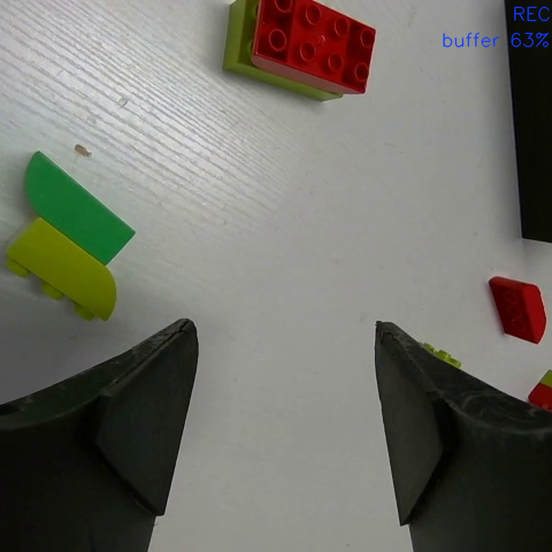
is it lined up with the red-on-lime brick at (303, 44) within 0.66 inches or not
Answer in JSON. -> {"estimate": false}
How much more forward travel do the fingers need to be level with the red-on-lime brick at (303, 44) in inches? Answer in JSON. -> {"estimate_in": 5.1}
